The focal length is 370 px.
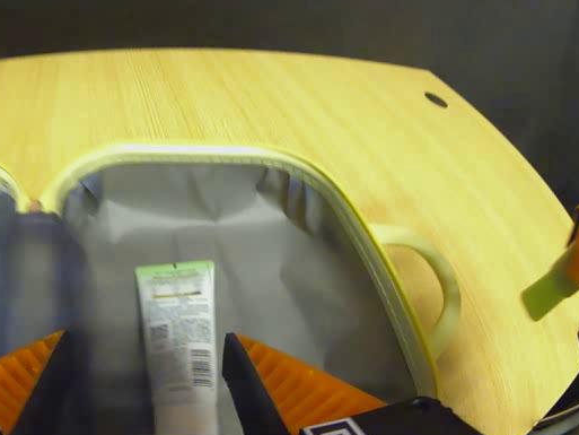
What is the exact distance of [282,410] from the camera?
0.310 ft

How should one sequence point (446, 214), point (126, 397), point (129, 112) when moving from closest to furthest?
1. point (126, 397)
2. point (129, 112)
3. point (446, 214)

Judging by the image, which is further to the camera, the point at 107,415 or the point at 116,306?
the point at 116,306

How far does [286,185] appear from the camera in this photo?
0.304 meters

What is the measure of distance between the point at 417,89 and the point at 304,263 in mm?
604

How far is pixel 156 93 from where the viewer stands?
0.429 meters

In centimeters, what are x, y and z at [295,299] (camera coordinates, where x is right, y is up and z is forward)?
(0.7, -7.1, 27.4)

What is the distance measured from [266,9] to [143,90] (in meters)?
0.258

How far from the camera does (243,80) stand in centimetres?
51.0

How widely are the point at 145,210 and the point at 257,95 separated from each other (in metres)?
0.299

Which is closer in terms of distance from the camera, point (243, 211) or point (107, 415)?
point (107, 415)

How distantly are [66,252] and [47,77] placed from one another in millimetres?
376

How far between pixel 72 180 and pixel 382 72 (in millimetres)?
684

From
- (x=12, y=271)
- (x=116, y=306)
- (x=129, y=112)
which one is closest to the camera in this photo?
(x=12, y=271)

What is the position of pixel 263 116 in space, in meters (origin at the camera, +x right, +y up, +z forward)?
(-0.029, 0.148, 0.460)

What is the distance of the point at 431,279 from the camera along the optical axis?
364mm

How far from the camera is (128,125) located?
372 mm

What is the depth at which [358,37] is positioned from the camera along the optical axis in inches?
24.64

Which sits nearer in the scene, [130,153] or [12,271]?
[12,271]

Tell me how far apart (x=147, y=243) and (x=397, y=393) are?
23.3cm

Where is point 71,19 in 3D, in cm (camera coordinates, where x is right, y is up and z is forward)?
(-27.4, 31.3, 35.9)

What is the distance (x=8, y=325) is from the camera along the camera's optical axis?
134mm

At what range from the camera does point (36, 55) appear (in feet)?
1.327
